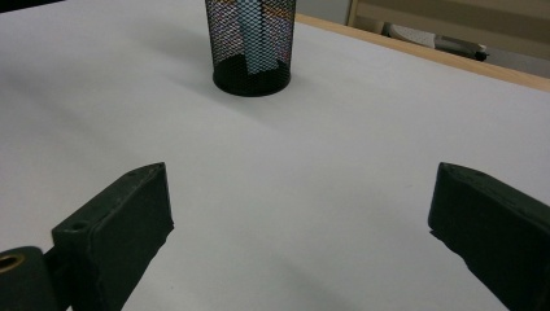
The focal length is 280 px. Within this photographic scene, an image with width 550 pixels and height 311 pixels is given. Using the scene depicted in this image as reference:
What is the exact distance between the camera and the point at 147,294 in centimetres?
14.3

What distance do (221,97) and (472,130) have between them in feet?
0.764

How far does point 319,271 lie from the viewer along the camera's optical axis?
15.5cm

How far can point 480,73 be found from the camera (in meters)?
0.367

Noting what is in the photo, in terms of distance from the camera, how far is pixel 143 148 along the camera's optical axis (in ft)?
0.721

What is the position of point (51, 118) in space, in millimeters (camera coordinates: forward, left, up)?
(243, 194, 32)

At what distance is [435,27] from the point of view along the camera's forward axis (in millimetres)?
1219

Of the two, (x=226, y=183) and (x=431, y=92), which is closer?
(x=226, y=183)

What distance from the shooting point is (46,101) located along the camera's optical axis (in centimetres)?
26.1

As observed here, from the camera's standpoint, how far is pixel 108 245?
61 millimetres

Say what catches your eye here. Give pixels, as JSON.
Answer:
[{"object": "black mesh cup", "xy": [249, 42]}]

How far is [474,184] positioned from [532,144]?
0.230 meters

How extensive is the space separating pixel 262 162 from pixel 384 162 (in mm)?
94

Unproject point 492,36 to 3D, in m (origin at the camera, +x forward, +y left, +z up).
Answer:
(1.123, -0.874, 0.475)

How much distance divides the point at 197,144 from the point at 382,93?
0.629ft

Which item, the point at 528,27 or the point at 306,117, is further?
the point at 528,27

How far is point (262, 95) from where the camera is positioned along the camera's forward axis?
27.9 centimetres

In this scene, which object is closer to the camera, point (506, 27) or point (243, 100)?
point (243, 100)
